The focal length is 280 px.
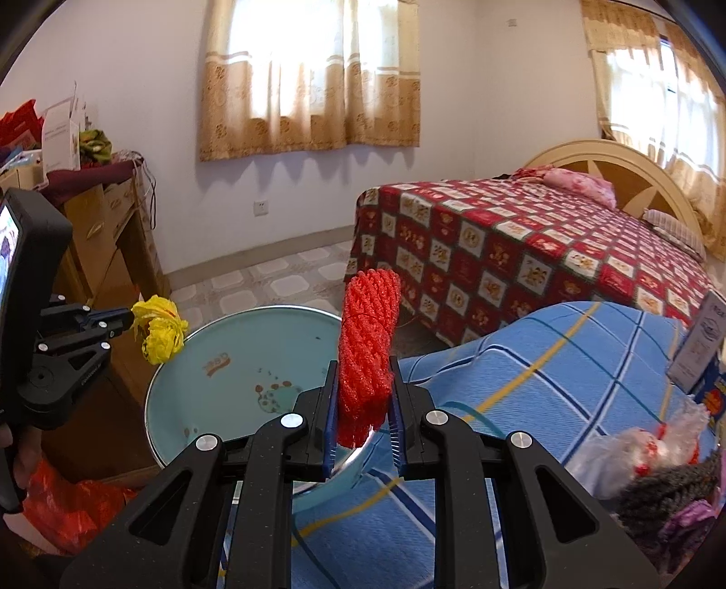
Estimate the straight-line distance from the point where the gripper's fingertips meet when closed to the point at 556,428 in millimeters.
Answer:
163

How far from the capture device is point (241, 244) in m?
1.601

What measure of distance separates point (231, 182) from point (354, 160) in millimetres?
835

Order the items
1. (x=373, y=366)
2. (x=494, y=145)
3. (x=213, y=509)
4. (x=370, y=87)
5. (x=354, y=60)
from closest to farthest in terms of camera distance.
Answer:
(x=213, y=509) < (x=373, y=366) < (x=354, y=60) < (x=370, y=87) < (x=494, y=145)

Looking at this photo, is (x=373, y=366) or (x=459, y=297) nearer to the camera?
(x=373, y=366)

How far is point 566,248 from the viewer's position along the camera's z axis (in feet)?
1.682

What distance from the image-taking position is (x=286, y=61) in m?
1.097

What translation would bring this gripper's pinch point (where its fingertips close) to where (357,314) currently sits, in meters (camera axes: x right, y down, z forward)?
(-0.002, -0.028, 0.006)

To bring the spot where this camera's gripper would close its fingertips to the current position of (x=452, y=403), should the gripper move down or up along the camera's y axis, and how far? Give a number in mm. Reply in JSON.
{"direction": "down", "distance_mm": 46}

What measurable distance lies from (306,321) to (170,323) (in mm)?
155

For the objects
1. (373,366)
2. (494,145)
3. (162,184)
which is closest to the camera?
(373,366)

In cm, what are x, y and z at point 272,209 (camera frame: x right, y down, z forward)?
(-53.1, -54.1, 161.1)

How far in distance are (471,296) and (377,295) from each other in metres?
0.673

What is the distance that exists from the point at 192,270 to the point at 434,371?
1.588m

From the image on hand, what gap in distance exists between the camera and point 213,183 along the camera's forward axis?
1.312 metres

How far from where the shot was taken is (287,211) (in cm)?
167.7

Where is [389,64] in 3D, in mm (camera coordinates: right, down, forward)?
(210, -1616, 1431)

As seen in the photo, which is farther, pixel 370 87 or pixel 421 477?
pixel 370 87

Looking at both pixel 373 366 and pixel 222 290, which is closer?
pixel 373 366

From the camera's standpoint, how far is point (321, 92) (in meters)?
1.320

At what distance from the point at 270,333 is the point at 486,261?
22.66 inches

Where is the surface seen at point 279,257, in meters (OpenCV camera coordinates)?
(-0.524, -0.265, 1.778)

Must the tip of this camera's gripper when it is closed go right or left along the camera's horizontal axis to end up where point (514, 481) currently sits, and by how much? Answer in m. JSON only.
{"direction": "right", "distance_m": 0.035}

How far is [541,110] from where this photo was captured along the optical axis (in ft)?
5.498

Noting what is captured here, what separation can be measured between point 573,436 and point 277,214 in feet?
5.761

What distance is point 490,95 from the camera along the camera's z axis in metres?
1.993

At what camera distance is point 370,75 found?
4.651 ft
